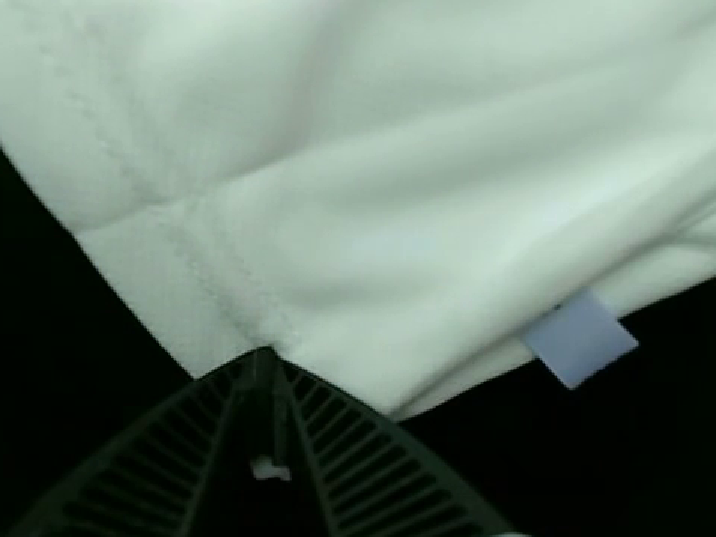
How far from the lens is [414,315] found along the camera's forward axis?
5.82 inches

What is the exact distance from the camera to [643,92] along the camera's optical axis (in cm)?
14.2

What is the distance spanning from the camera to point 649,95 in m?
0.142

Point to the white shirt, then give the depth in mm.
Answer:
[430, 157], 140 mm

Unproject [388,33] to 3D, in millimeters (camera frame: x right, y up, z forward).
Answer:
(6, 45, 130)

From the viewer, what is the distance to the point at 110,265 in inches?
5.18

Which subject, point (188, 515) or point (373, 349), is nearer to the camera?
point (188, 515)

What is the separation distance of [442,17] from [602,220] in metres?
0.053

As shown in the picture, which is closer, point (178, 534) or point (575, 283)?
point (178, 534)

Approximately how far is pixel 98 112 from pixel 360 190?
0.173 ft

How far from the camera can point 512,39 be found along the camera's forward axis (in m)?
0.135

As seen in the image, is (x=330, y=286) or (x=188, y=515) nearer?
(x=188, y=515)

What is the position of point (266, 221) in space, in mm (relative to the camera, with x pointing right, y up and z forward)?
(-19, 10, 139)

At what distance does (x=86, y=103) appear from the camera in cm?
12.5

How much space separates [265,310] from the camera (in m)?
0.144

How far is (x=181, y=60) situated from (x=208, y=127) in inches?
0.51

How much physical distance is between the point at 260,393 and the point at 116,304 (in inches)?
1.29

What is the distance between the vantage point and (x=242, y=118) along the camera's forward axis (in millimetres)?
131
